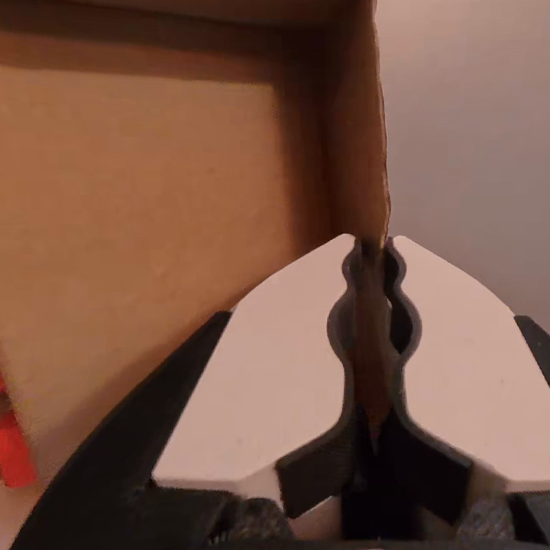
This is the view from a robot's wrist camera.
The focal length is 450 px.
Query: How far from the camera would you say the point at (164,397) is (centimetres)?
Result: 8.3 cm
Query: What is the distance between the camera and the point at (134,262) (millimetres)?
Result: 131 mm
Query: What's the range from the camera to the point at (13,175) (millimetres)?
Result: 118 mm
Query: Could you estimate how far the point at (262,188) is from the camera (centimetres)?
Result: 14.1 cm
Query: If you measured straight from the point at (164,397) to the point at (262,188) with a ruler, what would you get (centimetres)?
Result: 7.7 cm
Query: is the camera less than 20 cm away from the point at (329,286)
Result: yes
